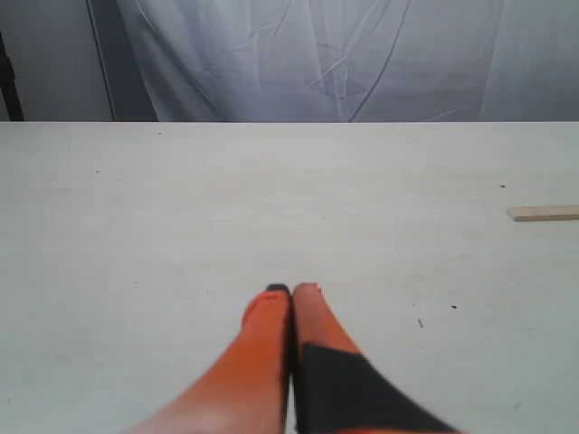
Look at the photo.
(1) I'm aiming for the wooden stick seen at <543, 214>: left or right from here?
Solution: right
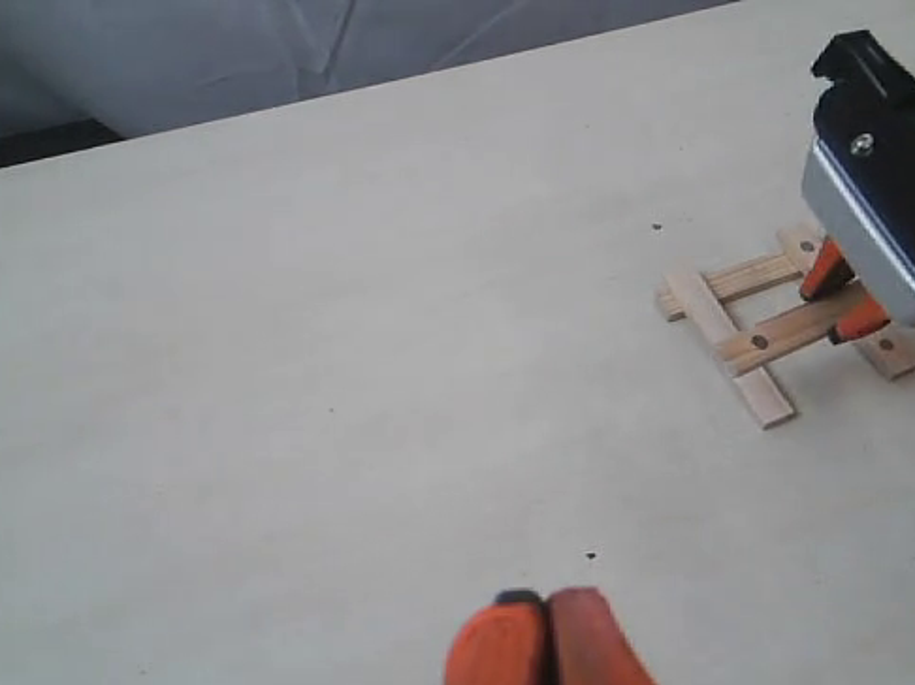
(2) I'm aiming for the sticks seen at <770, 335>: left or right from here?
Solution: right
